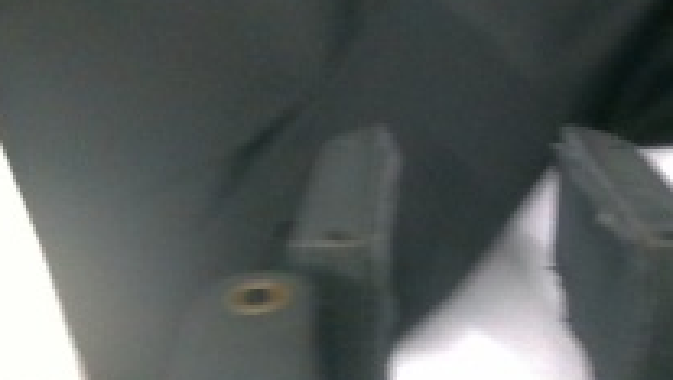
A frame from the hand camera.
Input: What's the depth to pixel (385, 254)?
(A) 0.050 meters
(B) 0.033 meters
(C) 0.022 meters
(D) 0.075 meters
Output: D
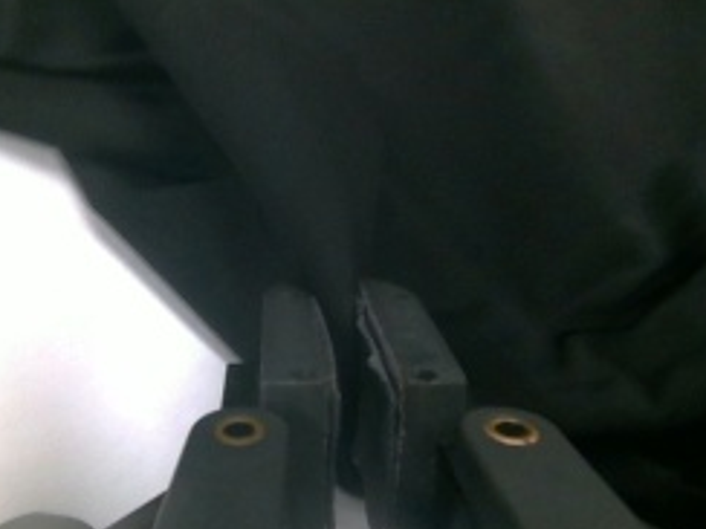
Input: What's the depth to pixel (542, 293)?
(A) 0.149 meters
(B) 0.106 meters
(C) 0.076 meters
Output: B
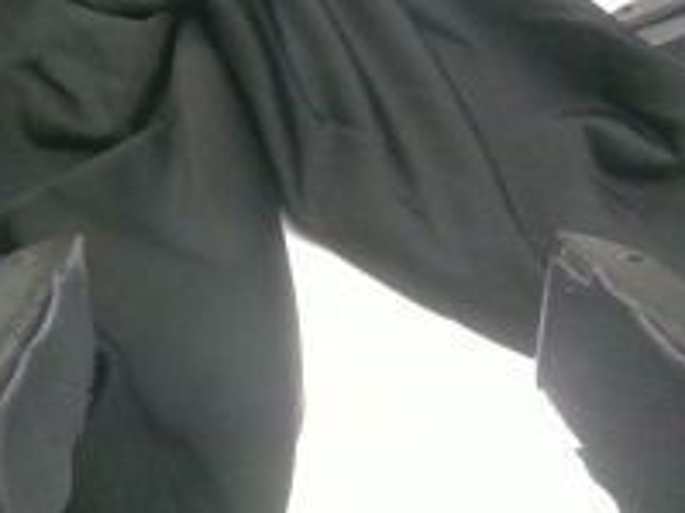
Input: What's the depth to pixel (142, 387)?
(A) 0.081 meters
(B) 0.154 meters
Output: B
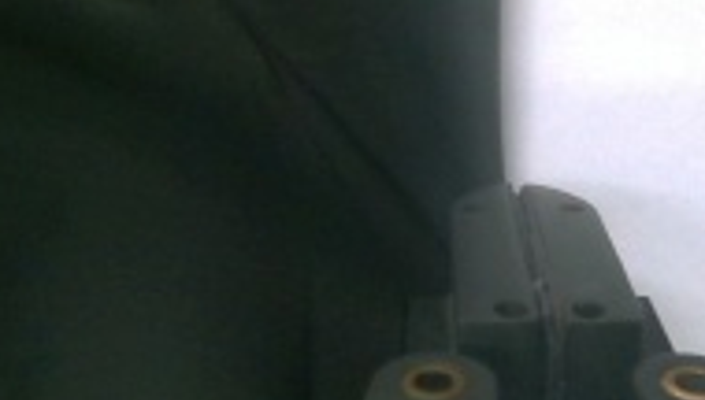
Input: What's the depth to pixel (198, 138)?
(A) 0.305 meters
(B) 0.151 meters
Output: B
